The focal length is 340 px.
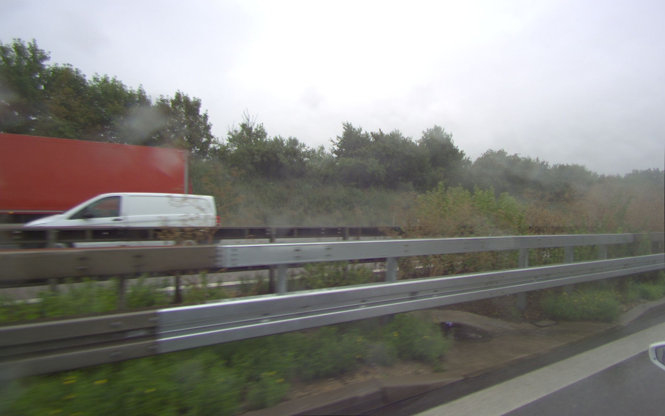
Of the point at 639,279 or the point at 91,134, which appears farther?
the point at 91,134

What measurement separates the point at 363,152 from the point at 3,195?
30530 millimetres

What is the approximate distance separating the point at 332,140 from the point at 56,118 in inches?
1000

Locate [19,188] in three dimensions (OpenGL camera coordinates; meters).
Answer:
(-10.69, 0.72, -11.55)

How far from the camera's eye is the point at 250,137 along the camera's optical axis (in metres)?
34.5

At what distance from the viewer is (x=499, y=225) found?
7.15 meters

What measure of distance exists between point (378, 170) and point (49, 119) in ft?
88.6

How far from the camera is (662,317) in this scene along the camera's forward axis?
16.7 feet

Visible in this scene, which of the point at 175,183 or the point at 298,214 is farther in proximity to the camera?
the point at 298,214

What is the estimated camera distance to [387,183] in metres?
39.5

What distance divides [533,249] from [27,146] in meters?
15.5

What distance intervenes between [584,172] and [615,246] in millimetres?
61561

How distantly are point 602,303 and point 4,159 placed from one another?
54.1 feet

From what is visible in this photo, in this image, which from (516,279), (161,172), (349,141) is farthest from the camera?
(349,141)

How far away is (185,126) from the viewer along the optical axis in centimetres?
2858

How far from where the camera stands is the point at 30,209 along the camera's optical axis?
460 inches

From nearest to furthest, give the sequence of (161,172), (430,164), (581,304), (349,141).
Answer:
(581,304), (161,172), (349,141), (430,164)

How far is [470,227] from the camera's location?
7.05m

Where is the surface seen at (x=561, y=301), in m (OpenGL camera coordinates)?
(3.39, -1.30, -5.11)

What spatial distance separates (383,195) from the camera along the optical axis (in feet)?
113

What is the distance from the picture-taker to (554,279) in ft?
16.8

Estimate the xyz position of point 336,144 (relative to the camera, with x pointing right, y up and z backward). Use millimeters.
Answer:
(168, 7534, -40331)
